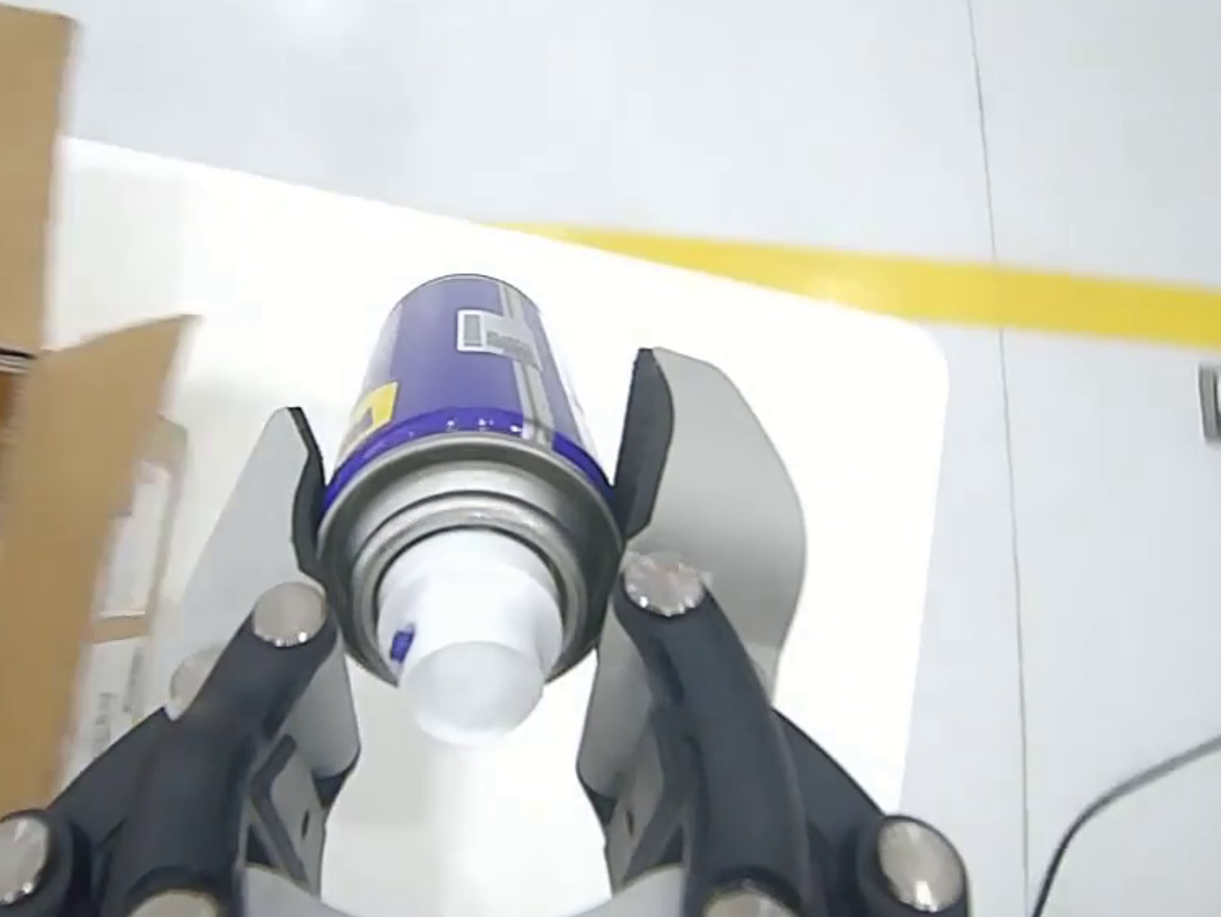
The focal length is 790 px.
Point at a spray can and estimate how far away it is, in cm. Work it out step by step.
Location: (468, 525)
Edge pixels: (323, 566), (593, 456)
Size in the image = √((593 − 323)² + (566 − 456)²) = 292 px
Real size ≈ 3.6 cm
Depth = focal length × real size ÷ size in the image = 790 × 3.6 ÷ 292 = 9.7 cm
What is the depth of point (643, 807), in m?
0.08
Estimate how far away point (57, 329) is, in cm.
44.0
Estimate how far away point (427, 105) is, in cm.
117.2
